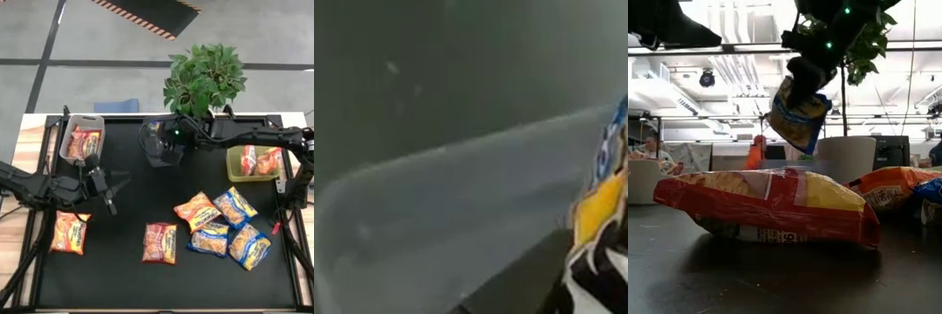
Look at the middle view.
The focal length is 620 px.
Query: The spot at pixel (533, 23) and the spot at pixel (358, 185): which is further from the camera?
1) the spot at pixel (533, 23)
2) the spot at pixel (358, 185)
Result: 1
Query: I need to know which of the spot at pixel (495, 208) and the spot at pixel (594, 8) is farther from the camera.
1) the spot at pixel (594, 8)
2) the spot at pixel (495, 208)
Result: 1
Query: Say how far the spot at pixel (442, 219) is from the spot at pixel (533, 23).
1) 10 inches
2) 5 inches
3) 7 inches
Result: 2
Query: From where this photo was taken, how far away is the spot at pixel (339, 27)?
1) 13 inches
2) 20 inches
Result: 1
